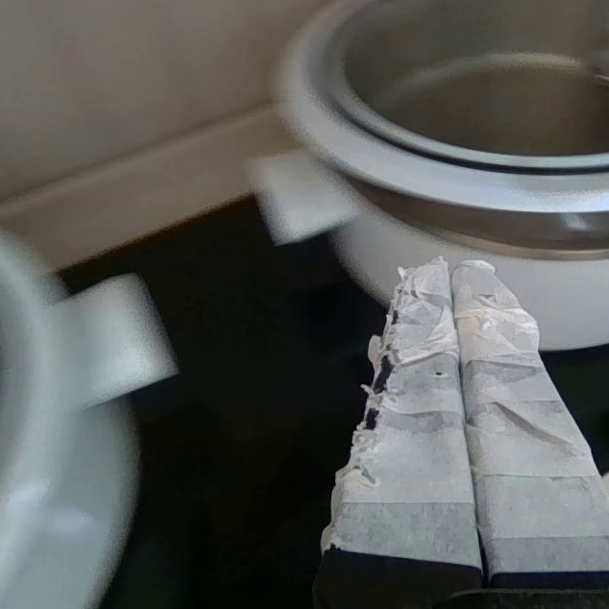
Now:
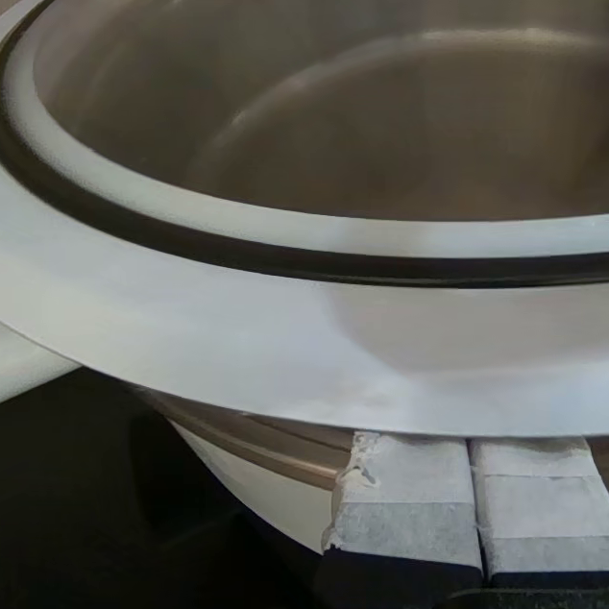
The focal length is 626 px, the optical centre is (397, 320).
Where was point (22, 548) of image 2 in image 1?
[270, 341]
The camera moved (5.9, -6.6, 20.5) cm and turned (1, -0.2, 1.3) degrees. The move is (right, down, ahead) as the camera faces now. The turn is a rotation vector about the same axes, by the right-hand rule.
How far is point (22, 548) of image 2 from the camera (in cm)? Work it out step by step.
Same point in image 1: (270, 341)
Lens distortion: small
Corrected for the turn = (270, 341) rotated by (-1, 0.2, -1.3) degrees = (273, 355)
Shift in x = 273 - 22 = 251 px
Pixels from centre = 273 - 397 = -124 px
Depth = (focal length · move right - pixels from centre · move ahead) / shift = (626 · 5.9 - (-124) · 20.5) / 251 = (3693.4 - (-2542)) / 251 = 6235.4 / 251 = 24.8 cm
